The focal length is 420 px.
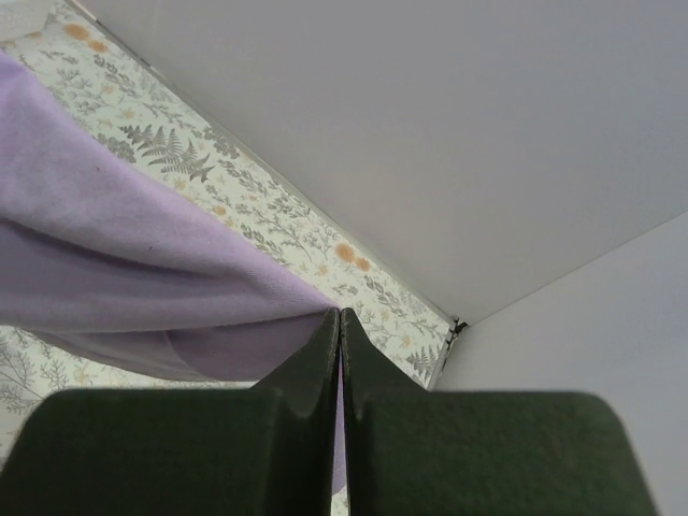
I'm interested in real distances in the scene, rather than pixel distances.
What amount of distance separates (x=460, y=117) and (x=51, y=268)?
1.839 ft

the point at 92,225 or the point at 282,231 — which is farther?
the point at 282,231

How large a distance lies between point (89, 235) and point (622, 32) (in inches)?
22.68

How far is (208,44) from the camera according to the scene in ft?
2.312

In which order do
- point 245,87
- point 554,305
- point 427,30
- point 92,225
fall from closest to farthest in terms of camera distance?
1. point 92,225
2. point 427,30
3. point 554,305
4. point 245,87

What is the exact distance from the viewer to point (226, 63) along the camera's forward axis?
2.339 ft

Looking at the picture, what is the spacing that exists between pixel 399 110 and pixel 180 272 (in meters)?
0.547

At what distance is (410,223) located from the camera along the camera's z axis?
2.494 feet

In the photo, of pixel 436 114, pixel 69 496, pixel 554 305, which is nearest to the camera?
pixel 69 496

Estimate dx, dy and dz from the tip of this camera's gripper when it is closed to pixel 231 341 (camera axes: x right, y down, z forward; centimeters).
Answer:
(-4.3, 1.2, 1.8)

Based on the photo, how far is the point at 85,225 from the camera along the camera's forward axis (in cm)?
16.4

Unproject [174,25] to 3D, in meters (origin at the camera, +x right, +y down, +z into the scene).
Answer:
(-0.288, -0.403, 0.710)

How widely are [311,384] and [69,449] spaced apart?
0.176 feet

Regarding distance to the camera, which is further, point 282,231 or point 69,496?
point 282,231

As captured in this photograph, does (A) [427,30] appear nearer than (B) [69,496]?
No

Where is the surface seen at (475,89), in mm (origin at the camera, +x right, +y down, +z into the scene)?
(179, -236, 572)

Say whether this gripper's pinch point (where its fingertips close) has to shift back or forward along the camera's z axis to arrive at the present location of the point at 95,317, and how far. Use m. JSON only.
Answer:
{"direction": "forward", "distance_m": 0.022}

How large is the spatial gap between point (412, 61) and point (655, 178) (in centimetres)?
35.8

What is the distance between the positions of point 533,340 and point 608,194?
9.28 inches

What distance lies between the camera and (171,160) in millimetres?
695

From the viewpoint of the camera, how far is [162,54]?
75.8 cm

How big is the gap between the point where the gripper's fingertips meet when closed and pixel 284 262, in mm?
564

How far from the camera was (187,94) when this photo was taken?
78.6cm

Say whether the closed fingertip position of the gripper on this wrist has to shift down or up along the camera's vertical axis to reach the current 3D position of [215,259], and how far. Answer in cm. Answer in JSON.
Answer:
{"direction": "up", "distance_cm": 2.0}

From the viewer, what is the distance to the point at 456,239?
29.09 inches

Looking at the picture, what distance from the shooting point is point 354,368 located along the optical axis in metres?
0.091

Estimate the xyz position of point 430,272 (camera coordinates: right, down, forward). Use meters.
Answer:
(0.165, 0.019, 0.811)
